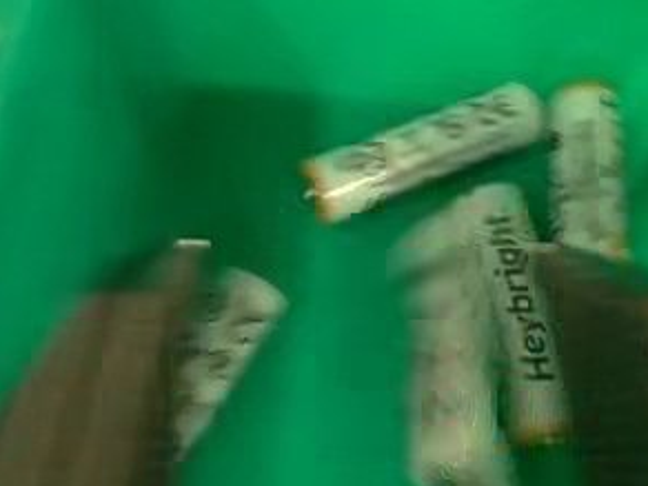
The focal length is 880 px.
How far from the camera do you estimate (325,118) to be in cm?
20.1

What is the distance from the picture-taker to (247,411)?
0.176 m

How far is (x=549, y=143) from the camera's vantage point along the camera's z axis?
0.631 feet

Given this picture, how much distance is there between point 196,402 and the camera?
172mm

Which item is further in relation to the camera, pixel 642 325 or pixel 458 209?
pixel 458 209

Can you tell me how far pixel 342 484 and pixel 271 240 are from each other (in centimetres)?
5.3

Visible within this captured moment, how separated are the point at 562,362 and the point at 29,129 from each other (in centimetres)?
7.6

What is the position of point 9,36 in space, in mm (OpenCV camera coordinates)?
(-43, -28, 115)

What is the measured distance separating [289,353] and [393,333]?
2.2cm

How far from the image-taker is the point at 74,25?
0.133m

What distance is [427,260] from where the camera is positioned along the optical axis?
17.9 cm

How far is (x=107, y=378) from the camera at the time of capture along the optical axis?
0.069m

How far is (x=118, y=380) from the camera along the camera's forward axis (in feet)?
0.224

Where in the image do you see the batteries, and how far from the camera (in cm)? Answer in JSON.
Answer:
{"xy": [484, 369], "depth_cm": 16.5}

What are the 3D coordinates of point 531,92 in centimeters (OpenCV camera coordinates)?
(4.4, -3.2, 19.1)

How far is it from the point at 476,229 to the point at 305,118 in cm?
5.0

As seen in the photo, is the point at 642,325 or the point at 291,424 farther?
the point at 291,424
